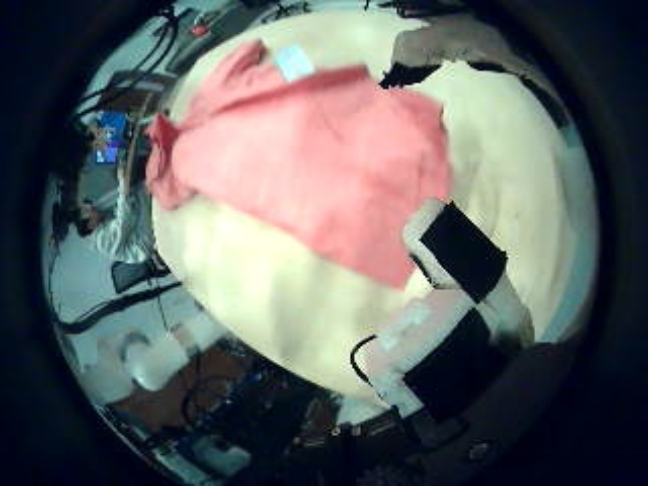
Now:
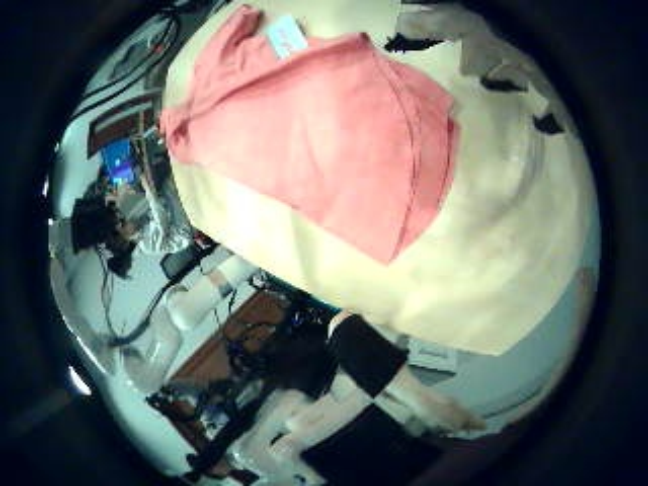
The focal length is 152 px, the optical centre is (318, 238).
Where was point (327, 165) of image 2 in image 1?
[376, 285]
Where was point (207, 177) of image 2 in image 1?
[195, 217]
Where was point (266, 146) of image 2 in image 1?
[309, 241]
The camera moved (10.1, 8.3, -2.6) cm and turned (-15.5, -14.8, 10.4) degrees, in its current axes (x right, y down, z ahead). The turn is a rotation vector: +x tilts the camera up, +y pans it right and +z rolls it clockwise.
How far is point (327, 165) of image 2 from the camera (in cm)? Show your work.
In image 1: (376, 285)
Lens distortion: small
Corrected for the turn = (376, 285) rotated by (15.5, 14.8, -10.4) degrees = (429, 230)
Shift in x = 429 - 327 = 102 px
Pixels from centre = 429 - 318 = 111 px
Depth = (focal length * move right - pixels from centre * move ahead) / shift = (152 * 10.1 - 111 * (-2.6)) / 102 = (1535.2 - (-288.6)) / 102 = 1823.8 / 102 = 17.9 cm
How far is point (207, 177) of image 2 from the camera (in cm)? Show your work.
In image 1: (195, 217)
Lens distortion: too large to triangulate
Estimated depth: about 33.0 cm
